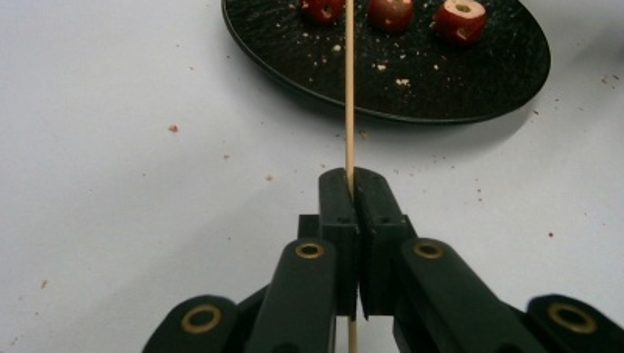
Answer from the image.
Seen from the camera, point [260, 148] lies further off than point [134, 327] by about 51 mm.
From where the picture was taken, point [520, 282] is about 141 mm away.
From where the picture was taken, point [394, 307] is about 77 mm away.
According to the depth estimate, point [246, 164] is 163 mm from the camera.
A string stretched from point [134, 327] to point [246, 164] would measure 80 mm.
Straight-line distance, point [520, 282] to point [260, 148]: 131 mm.
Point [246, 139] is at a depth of 171 mm.
